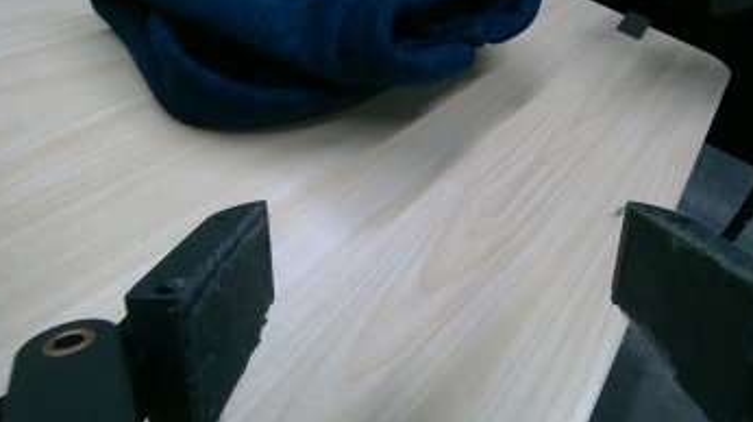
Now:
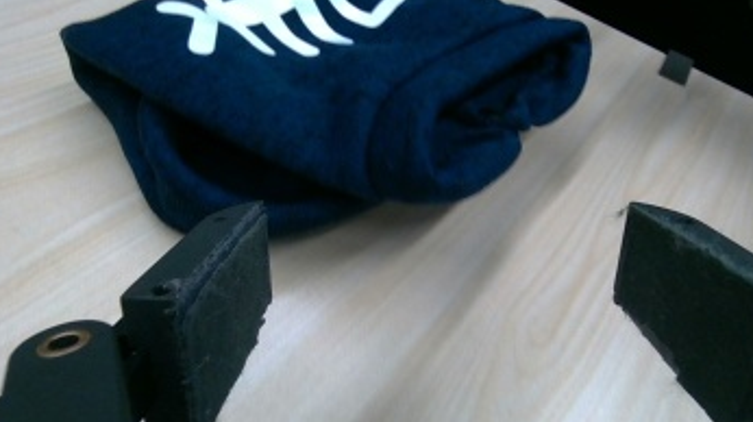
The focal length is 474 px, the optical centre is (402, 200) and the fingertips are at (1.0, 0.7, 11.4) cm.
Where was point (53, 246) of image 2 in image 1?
[76, 127]
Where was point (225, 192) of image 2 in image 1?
[222, 76]
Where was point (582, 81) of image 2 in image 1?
[533, 11]
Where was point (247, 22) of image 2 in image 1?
out of view
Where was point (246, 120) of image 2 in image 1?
[239, 18]
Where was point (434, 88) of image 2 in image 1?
out of view
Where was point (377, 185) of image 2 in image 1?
[346, 64]
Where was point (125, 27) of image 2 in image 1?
out of view
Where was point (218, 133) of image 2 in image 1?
[216, 30]
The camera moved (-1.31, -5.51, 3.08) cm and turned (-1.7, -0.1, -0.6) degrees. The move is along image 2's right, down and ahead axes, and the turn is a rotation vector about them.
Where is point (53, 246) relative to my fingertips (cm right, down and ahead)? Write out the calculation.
Same point in image 1: (76, 127)
Lens distortion: small
Corrected for the turn = (76, 127) rotated by (1.7, 0.1, 0.6) degrees = (76, 109)
Disparity in y = 109 − 246 = -137 px
Pixels from centre = 109 − 200 = -91 px
Depth = (focal length × move down − pixels from centre × move ahead) ÷ disparity = (474 × (-5.51) − (-91) × 3.08) ÷ (-137) = (-2611.74 − (-280.28)) ÷ (-137) = -2331.46 ÷ (-137) = 17.0 cm
Right of the camera ≈ -12.7 cm
Down from the camera ≈ 1.7 cm
From the fingertips = (right, down, depth) − fingertips = (-12.7, 1.7, 17.0) − (1.0, 0.7, 11.4) = (-13.7, 1.0, 5.6) cm
Would the fingertips close on that exact spot? no
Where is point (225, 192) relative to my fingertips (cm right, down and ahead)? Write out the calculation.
Same point in image 1: (222, 76)
Lens distortion: small
Corrected for the turn = (222, 76) rotated by (1.7, 0.1, 0.6) degrees = (223, 59)
Disparity in y = 59 − 192 = -133 px
Pixels from centre = 59 − 200 = -141 px
Depth = (focal length × move down − pixels from centre × move ahead) ÷ disparity = (474 × (-5.51) − (-141) × 3.08) ÷ (-133) = (-2611.74 − (-434.28)) ÷ (-133) = -2177.46 ÷ (-133) = 16.4 cm
Right of the camera = (x − centre x) × depth ÷ focal length = (225 − 402) × 16.4 ÷ 474 = -6.1 cm
Down from the camera = (y − centre y) × depth ÷ focal length = (192 − 200) × 16.4 ÷ 474 = -0.3 cm
From the fingertips = (right, down, depth) − fingertips = (-6.1, -0.3, 16.4) − (1.0, 0.7, 11.4) = (-7.1, -1.0, 5.0) cm
Would the fingertips close on that exact spot? no
